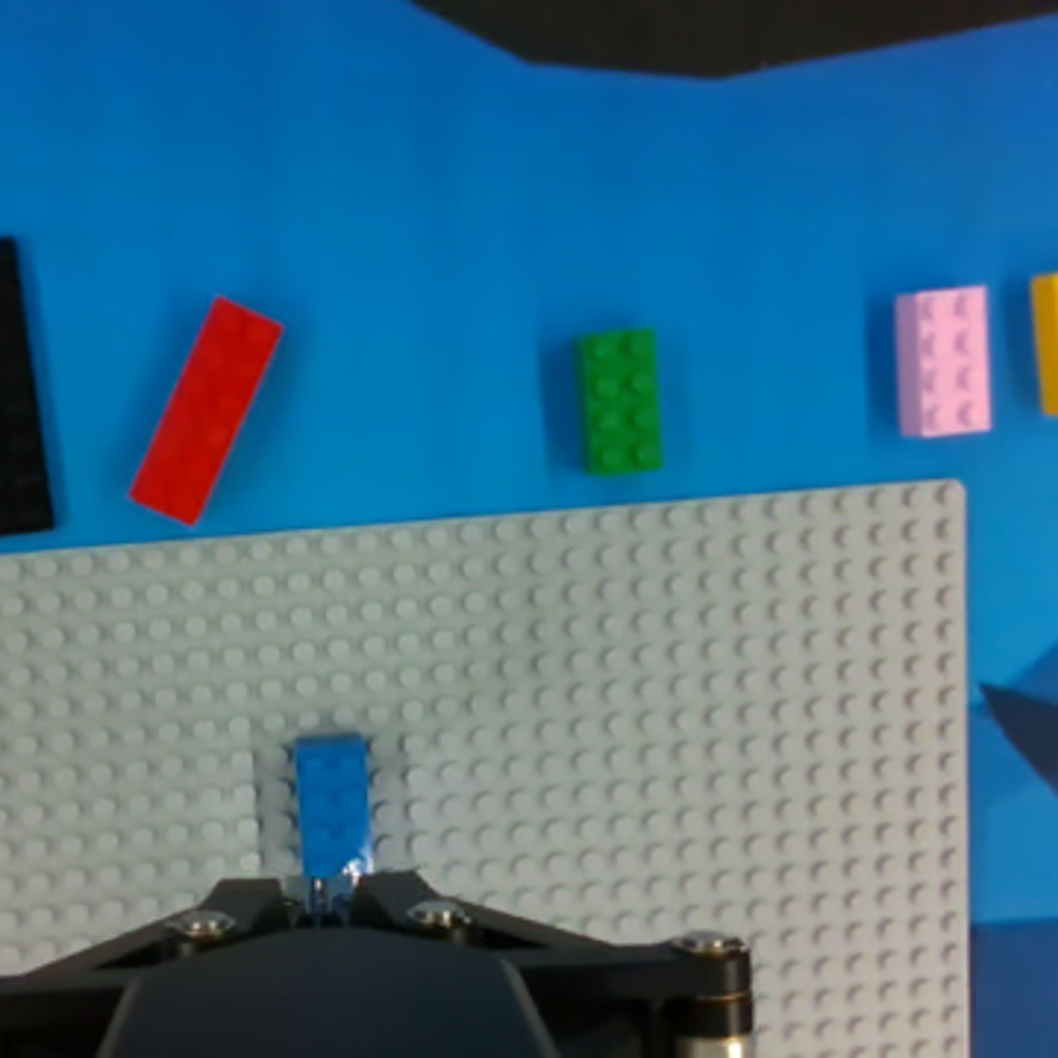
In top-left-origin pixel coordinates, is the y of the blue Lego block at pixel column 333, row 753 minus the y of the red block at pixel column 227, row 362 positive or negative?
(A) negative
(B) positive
(B)
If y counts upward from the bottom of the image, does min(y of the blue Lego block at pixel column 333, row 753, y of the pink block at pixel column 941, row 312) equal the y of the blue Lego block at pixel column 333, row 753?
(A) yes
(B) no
(A)
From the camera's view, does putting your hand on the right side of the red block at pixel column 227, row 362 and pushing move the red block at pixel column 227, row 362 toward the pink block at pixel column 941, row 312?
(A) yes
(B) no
(B)
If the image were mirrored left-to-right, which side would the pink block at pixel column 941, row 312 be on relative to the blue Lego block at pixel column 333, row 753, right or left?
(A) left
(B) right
(A)
